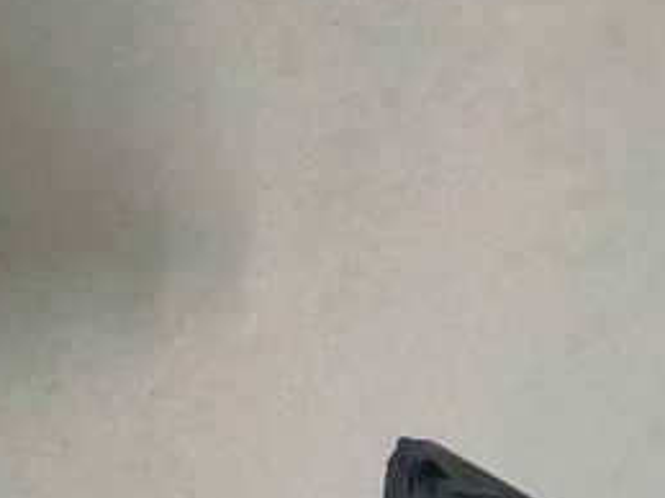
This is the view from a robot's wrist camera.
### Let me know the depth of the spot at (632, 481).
The camera is 312 mm from the spot at (632, 481).

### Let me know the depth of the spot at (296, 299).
The camera is 208 mm from the spot at (296, 299).

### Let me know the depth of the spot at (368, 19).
The camera is 185 mm from the spot at (368, 19).

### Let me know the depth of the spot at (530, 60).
The camera is 209 mm from the spot at (530, 60).

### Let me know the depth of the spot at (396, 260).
The camera is 218 mm from the spot at (396, 260).

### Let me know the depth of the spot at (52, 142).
The camera is 163 mm from the spot at (52, 142).

